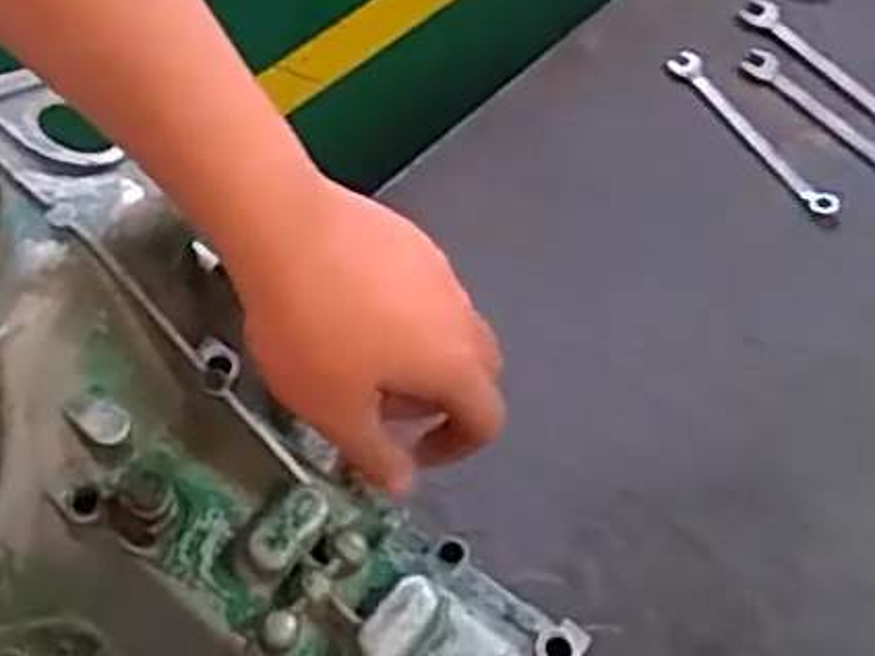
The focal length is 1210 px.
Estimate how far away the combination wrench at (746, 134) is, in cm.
79.6
